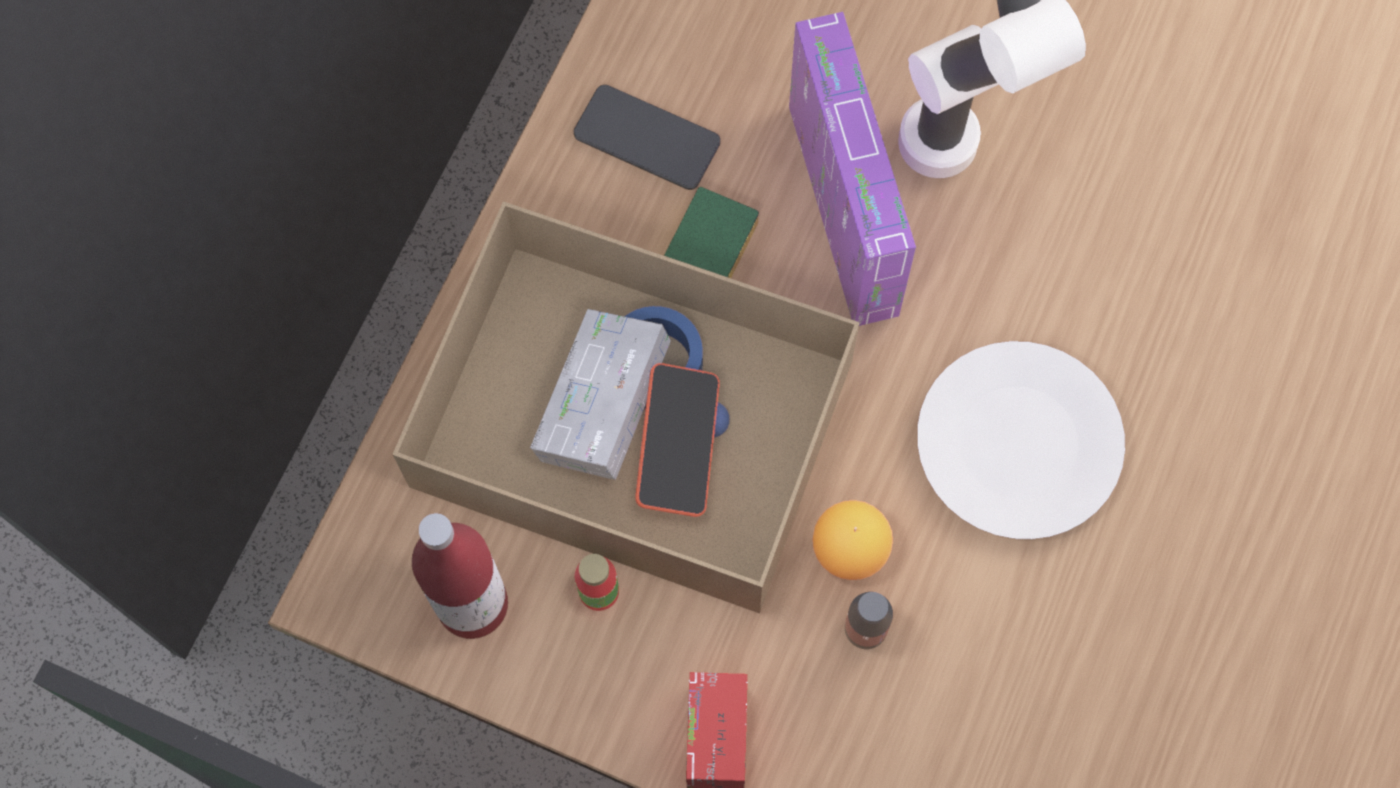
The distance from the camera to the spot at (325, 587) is 7.0 feet.
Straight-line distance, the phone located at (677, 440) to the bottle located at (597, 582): 0.6 feet.
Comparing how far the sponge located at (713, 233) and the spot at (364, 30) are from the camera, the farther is the spot at (364, 30).
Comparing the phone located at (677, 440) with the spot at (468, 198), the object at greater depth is the spot at (468, 198).
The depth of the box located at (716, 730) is 6.6 feet.
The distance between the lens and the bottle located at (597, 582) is 6.7 feet.
